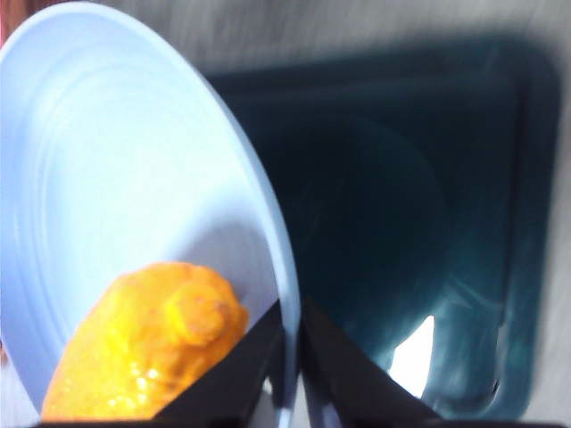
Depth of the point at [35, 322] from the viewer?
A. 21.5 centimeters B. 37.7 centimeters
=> A
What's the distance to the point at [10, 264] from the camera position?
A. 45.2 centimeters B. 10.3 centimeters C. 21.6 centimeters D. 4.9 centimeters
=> C
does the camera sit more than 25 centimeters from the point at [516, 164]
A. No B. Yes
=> A
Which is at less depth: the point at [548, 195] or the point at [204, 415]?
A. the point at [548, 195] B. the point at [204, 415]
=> B
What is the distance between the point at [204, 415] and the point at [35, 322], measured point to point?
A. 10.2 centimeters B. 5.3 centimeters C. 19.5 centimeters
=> C
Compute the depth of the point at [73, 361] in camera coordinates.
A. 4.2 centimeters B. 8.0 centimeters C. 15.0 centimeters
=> C
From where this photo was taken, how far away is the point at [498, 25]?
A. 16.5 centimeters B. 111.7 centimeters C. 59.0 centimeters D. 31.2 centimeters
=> A
